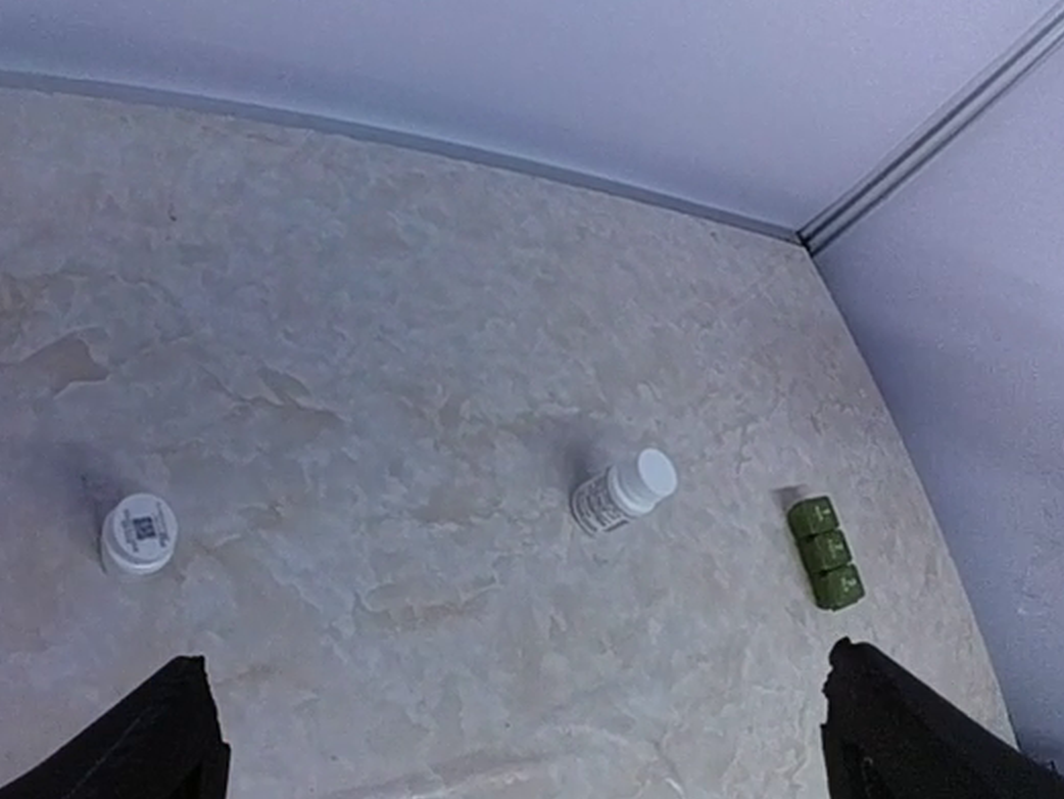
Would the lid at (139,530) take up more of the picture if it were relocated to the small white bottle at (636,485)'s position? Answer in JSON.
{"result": "no"}
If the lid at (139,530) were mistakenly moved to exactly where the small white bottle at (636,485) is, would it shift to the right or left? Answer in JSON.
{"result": "right"}
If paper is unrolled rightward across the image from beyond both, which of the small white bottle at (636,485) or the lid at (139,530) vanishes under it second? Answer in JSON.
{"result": "the small white bottle"}
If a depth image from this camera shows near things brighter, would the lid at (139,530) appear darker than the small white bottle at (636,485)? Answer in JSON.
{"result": "no"}
